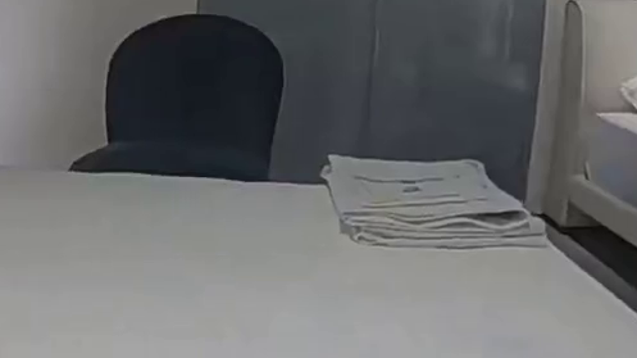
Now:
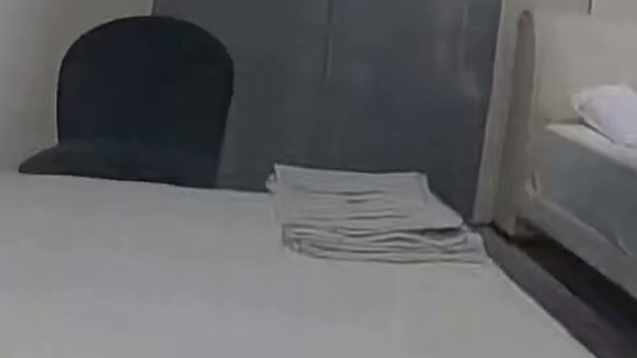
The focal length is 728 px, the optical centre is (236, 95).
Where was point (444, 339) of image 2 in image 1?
[507, 322]
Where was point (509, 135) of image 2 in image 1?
[559, 124]
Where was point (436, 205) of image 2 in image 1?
[494, 191]
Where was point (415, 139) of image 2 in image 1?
[466, 130]
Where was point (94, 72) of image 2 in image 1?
[140, 72]
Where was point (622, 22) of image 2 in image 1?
out of view
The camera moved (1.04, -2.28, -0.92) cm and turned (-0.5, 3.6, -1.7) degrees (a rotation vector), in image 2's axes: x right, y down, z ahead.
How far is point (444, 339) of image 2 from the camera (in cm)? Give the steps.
In image 1: (507, 322)
Lens distortion: too large to triangulate
Depth by eye ≈ 78.2 cm
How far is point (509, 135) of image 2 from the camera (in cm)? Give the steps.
In image 1: (559, 124)
Lens distortion: too large to triangulate
Depth by eye ≈ 295.0 cm
